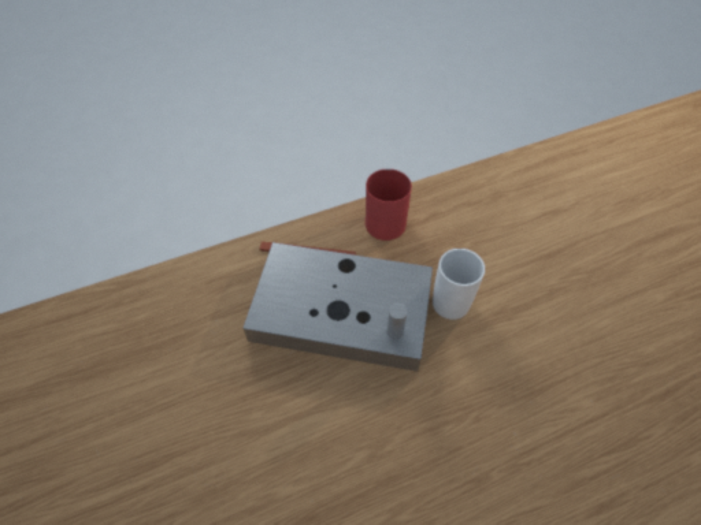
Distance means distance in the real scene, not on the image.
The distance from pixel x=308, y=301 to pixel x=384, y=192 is 20.7cm.
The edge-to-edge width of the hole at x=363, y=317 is 1.8cm.
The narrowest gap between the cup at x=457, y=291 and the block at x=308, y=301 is 0.5cm.
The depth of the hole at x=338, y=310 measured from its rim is 3.4cm.
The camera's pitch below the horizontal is 55 deg.
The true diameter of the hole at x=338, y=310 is 2.9cm.
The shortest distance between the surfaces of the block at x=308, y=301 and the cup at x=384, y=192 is 5.8cm.
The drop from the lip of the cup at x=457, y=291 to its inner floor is 8.1cm.
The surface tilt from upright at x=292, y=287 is 90 deg.
